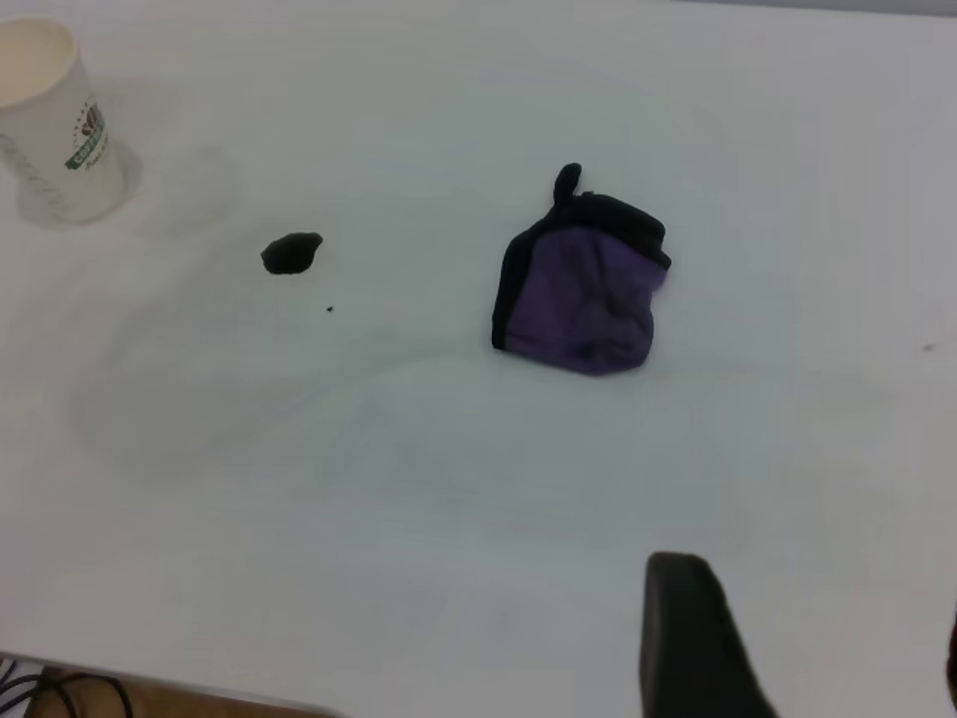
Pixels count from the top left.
[request] Which would need the smaller protective sleeve, the rag or the stain?
A: the stain B: the rag
[reply] A: the stain
[request] Sweeping a vertical line from the image's left edge toward its right, would it reach the rag before the stain?
A: yes B: no
[reply] B: no
[request] If the aim is to nudge the stain so it ends up further from the rag, should the gripper contact the stain on its left or right side from the camera's perspective?
A: right B: left
[reply] A: right
[request] Could the robot's hand less easily wrap fully around the stain than around the rag?
A: no B: yes
[reply] A: no
